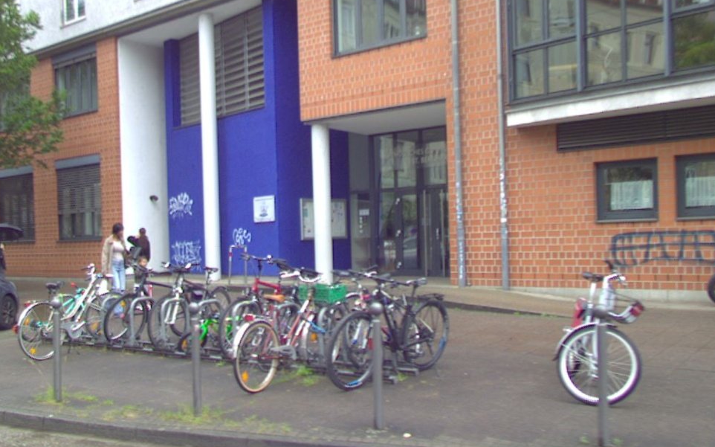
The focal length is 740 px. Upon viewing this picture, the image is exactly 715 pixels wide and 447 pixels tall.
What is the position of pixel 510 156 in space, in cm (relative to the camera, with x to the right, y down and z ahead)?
(279, -120, 1427)

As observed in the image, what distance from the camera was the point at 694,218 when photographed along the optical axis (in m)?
12.6

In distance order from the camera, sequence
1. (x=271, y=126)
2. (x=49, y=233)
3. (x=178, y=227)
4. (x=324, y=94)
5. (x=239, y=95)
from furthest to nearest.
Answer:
(x=49, y=233) > (x=178, y=227) > (x=239, y=95) > (x=271, y=126) > (x=324, y=94)

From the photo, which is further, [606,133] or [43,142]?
[43,142]

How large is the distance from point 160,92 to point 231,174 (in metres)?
4.84

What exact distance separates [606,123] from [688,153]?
136 cm

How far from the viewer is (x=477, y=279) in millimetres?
14625

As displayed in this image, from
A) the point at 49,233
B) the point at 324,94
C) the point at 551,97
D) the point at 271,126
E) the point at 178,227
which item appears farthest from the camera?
the point at 49,233

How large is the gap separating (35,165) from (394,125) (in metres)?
12.3

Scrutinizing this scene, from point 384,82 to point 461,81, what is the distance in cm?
176

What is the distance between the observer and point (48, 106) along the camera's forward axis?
19.8 metres

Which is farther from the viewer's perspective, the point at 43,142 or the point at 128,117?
the point at 43,142

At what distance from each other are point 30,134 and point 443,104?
11442 millimetres

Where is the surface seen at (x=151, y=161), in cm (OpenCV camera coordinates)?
(-622, -181, 2180)

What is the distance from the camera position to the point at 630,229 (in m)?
13.1

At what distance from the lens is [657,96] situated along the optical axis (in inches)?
480

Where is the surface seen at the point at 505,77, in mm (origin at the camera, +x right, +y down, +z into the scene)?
(2681, -2625, 14337)

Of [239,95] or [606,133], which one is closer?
[606,133]

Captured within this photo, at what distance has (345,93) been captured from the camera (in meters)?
16.3

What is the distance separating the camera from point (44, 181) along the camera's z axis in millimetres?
22788

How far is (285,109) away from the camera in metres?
18.2

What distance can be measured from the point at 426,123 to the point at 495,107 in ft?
13.2

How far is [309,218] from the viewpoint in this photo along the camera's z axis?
18.6 m
